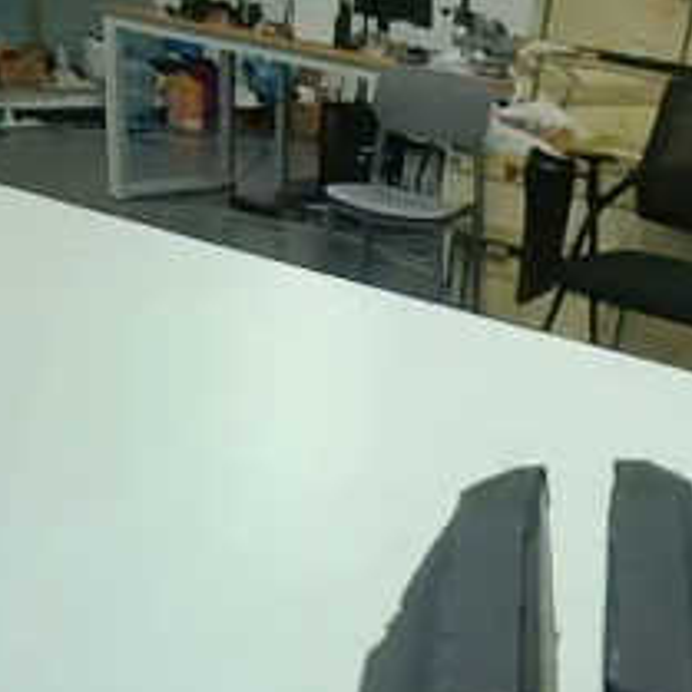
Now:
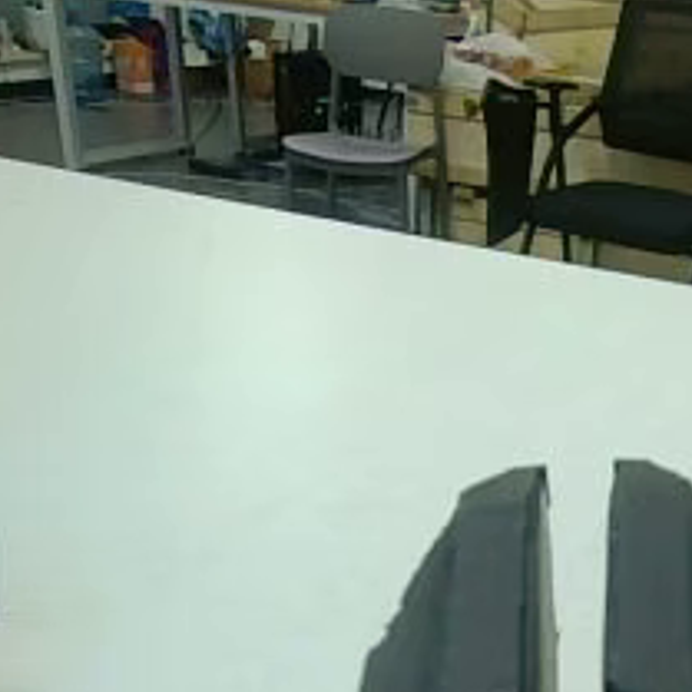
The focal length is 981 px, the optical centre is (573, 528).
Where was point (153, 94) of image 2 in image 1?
[202, 131]
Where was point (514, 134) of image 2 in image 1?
[552, 199]
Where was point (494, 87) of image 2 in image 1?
[536, 155]
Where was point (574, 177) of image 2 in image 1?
[606, 245]
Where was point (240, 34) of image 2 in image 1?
[290, 80]
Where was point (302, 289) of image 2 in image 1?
[351, 362]
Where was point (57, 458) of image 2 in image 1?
[113, 526]
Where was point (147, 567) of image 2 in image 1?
[197, 648]
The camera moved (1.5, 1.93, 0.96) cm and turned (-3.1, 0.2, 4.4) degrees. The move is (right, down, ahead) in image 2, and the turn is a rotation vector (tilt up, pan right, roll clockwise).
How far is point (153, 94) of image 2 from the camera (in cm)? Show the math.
Same point in image 1: (202, 131)
Lens distortion: small
Without the rotation = (202, 131) rotated by (3.1, -0.2, -4.4) degrees = (157, 98)
Disparity in x = 157 − 153 = 4 px, too small to triangulate
Depth by eye ≈ 448.3 cm
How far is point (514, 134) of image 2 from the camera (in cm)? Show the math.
Same point in image 1: (552, 199)
Lens distortion: small
Without the rotation = (552, 199) rotated by (3.1, -0.2, -4.4) degrees = (520, 142)
Disparity in y = 142 − 134 = 8 px, too small to triangulate
Depth by eye ≈ 244.1 cm
